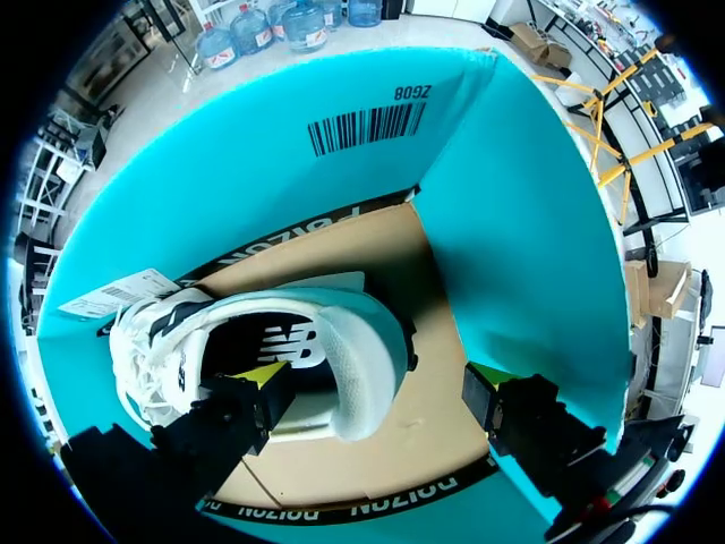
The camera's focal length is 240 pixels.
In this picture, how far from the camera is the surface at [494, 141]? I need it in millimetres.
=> Around 70 millimetres
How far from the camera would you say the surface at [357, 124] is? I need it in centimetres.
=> Around 6.8 centimetres
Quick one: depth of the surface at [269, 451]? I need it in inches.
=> Around 6.7 inches
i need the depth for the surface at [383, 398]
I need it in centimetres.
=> Around 7.6 centimetres
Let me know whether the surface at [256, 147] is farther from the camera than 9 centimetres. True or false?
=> False
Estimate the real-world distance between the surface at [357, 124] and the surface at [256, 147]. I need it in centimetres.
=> Around 3.5 centimetres
